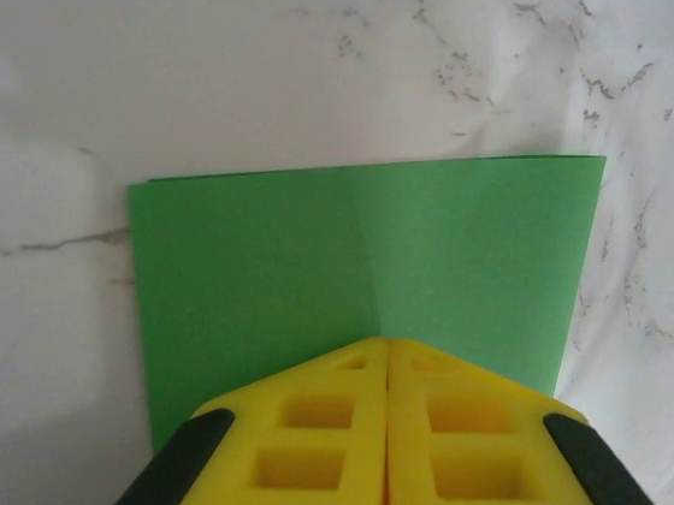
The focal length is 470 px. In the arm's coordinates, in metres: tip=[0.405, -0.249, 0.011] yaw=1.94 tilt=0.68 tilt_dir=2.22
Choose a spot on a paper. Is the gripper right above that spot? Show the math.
Paper: pixel (268, 269)
Spot straight below the gripper: (388, 363)
Gap right in the picture ~ -0.023 m
Gap up in the picture ~ 0.028 m
Picture right, in the arm's axes = (cos(yaw), sin(yaw)) = (cos(1.94), sin(1.94)) = (-0.361, 0.933)
Picture up, in the arm's axes = (-sin(yaw), cos(yaw)) = (-0.933, -0.361)
Move = gap right * picture right + gap up * picture up = -0.023 * (-0.361, 0.933) + 0.028 * (-0.933, -0.361) = (-0.018, -0.032) m
New position = tip + move = (0.405, -0.249) + (-0.018, -0.032) = (0.387, -0.281) m
Distance to move = sqrt((-0.018)**2 + (-0.032)**2) = 0.037 m
Lined up (within 0.02 m)? 0.037 >= 0.02, so no
